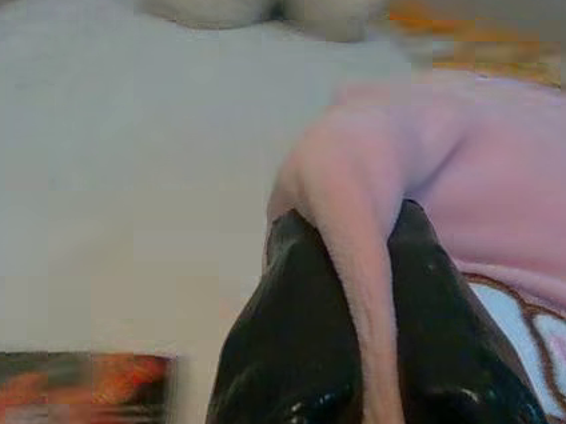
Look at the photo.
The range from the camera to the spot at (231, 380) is 6.2 cm.
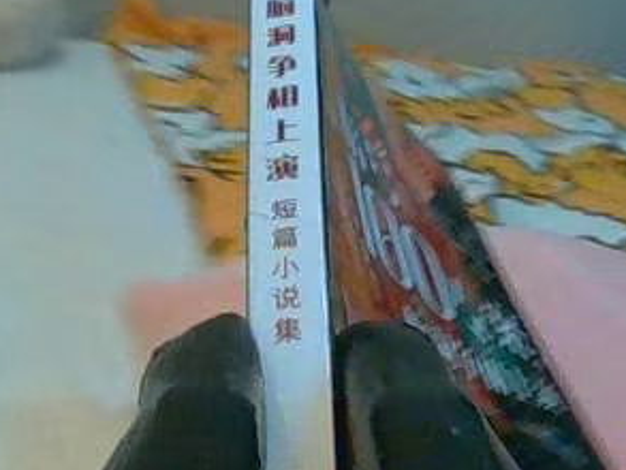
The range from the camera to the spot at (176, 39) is 122.7 cm.
